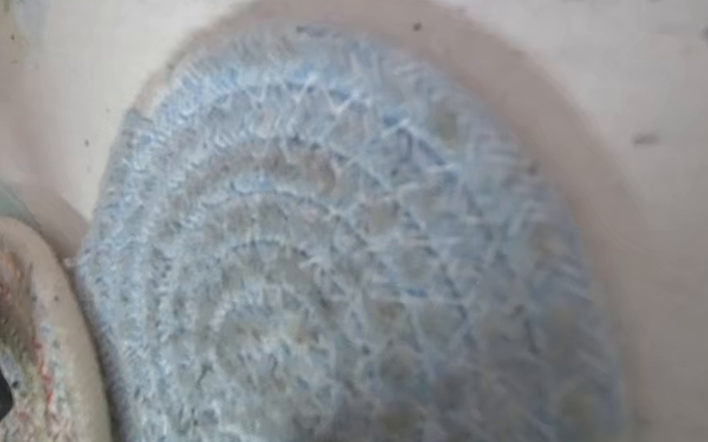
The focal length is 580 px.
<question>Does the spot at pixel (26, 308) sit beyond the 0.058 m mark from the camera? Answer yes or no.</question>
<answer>yes</answer>
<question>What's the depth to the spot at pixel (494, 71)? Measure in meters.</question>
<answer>0.08 m</answer>
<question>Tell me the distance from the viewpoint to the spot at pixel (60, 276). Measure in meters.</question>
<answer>0.13 m</answer>
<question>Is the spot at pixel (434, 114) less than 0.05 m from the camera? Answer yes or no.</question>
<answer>no</answer>
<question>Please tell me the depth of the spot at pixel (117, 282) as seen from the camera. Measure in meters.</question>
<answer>0.12 m</answer>
